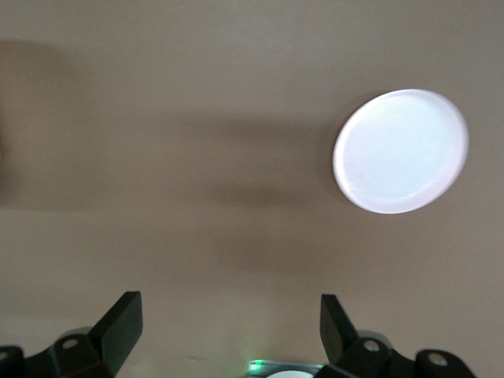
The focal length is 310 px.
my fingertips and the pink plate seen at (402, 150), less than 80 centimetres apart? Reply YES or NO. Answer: YES
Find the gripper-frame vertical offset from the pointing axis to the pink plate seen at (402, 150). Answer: up: 8.5 centimetres
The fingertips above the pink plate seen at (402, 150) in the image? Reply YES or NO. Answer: NO
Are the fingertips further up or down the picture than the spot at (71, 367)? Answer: up
